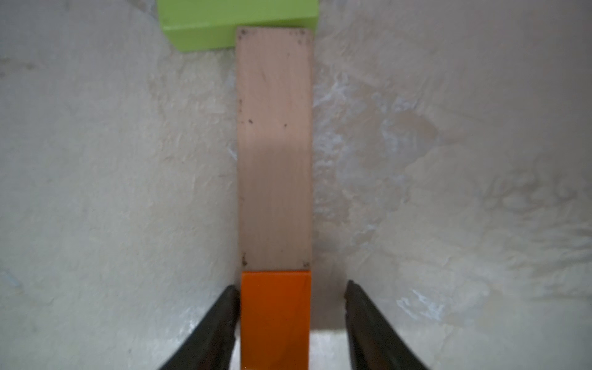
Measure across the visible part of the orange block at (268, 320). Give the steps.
Actual span ≈ 2.8 cm
Edge pixels: (240, 320), (309, 320)
Apparent span = 309 − 240 = 69 px
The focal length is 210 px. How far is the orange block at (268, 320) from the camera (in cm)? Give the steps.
Depth = focal length × actual span / apparent span = 210 × 2.8 / 69 = 8.5 cm
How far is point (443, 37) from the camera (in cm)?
9.8
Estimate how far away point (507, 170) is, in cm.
10.3
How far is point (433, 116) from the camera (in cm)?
9.9
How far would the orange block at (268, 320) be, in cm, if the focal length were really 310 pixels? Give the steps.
Depth = focal length × actual span / apparent span = 310 × 2.8 / 69 = 12.6 cm
